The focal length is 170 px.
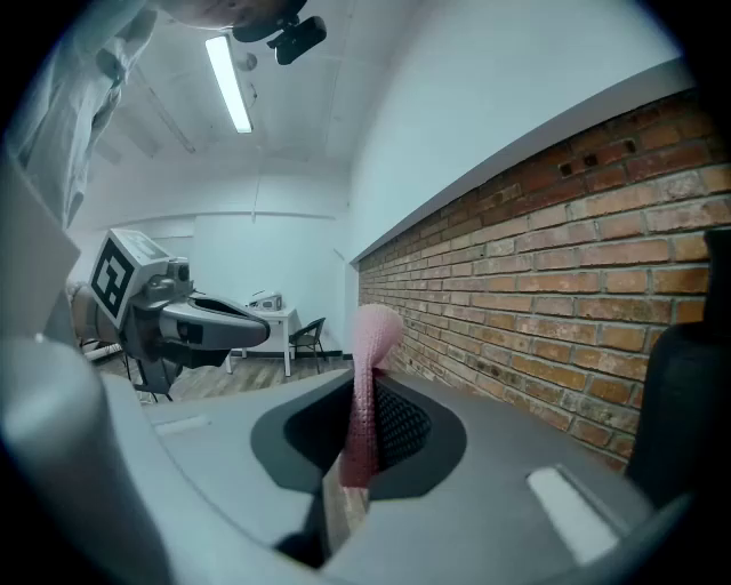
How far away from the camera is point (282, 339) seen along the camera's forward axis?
2.352 m

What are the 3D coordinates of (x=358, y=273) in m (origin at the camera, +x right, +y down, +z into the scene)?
(-0.090, -0.184, 2.530)

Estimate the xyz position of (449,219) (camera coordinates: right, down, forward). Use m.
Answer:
(0.393, -0.305, 0.721)

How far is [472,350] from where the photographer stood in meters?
0.579

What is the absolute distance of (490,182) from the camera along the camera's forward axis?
485mm

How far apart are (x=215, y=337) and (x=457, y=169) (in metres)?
0.719

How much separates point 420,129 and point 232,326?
103.7 centimetres

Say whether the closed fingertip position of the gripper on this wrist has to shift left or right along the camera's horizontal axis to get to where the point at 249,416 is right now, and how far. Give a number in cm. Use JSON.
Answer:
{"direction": "left", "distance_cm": 3.4}

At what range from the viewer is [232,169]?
2.125m

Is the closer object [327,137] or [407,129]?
[407,129]

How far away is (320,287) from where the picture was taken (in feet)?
8.137

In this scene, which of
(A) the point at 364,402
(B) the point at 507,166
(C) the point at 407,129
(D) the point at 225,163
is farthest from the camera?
(D) the point at 225,163

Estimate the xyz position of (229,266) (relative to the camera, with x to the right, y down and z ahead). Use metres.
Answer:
(-2.001, -0.285, 2.168)

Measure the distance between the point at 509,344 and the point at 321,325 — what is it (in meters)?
2.076

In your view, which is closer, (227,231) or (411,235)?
(411,235)

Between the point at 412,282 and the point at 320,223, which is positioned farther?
the point at 320,223

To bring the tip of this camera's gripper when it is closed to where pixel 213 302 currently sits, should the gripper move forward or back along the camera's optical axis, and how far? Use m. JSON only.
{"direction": "forward", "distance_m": 0.060}

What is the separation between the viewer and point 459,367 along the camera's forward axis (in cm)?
62.8

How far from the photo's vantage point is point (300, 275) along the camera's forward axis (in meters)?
2.415

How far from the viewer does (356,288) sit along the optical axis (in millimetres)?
2538

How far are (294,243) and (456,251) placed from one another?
2272 mm

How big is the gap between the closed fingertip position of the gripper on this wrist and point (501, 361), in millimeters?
604

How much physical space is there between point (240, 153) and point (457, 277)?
366.2 centimetres

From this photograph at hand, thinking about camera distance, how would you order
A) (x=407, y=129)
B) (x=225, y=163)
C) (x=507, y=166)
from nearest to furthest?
(x=507, y=166)
(x=407, y=129)
(x=225, y=163)

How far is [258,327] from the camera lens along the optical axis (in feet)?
0.515

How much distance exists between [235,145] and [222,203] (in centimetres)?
102.5

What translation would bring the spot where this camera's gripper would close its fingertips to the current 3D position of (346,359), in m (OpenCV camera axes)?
(-0.257, 1.052, 2.369)
